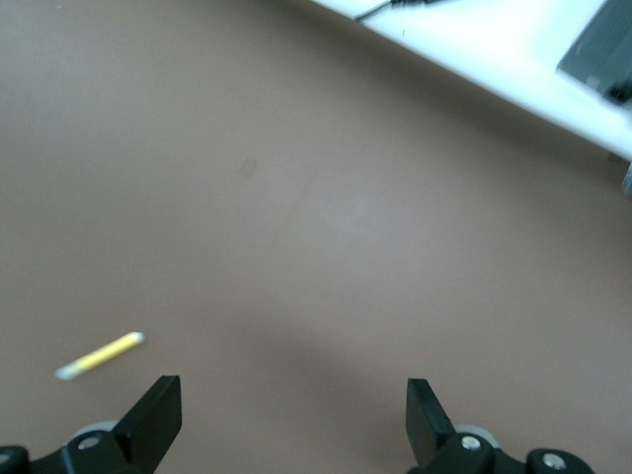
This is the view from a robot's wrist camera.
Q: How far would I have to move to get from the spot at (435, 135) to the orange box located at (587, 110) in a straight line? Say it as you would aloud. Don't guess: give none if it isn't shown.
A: none
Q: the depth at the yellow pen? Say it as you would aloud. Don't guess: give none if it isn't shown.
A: fifty-six centimetres
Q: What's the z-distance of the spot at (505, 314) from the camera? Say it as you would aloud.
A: fifty-three centimetres
